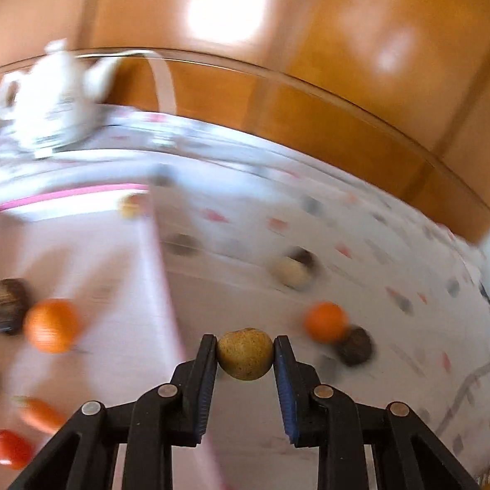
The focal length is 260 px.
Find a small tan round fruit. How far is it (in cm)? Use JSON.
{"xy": [245, 353], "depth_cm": 10.6}
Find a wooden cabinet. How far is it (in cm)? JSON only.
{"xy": [329, 69], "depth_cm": 31.3}
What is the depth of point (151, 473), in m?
0.041
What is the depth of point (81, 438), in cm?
4.8
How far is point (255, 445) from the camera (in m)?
0.155
